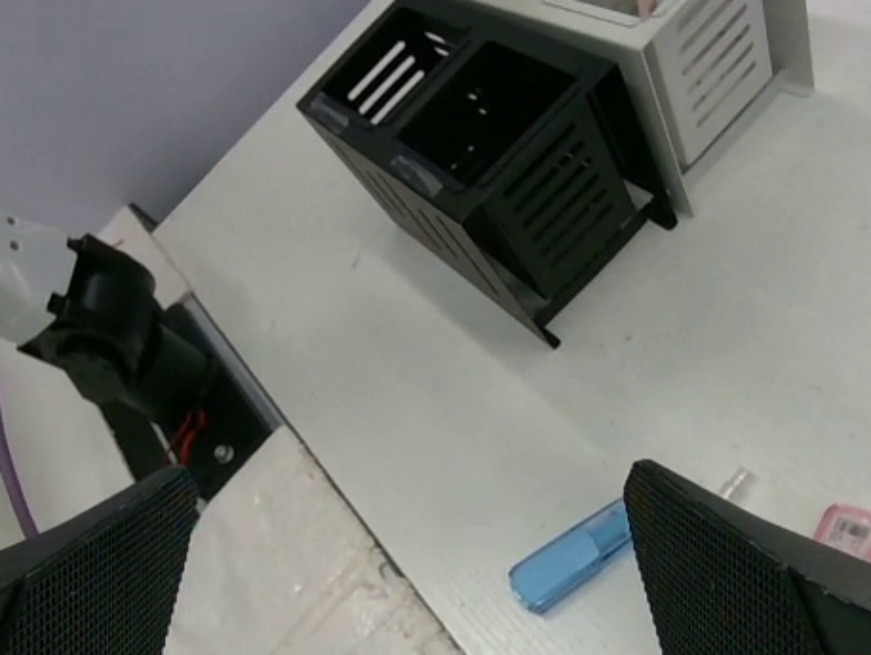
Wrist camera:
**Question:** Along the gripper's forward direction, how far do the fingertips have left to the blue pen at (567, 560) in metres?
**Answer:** 0.086

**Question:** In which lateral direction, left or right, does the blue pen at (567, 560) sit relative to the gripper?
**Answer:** right

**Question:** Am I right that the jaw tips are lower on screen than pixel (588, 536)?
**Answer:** no

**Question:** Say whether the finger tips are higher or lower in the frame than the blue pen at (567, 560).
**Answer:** higher

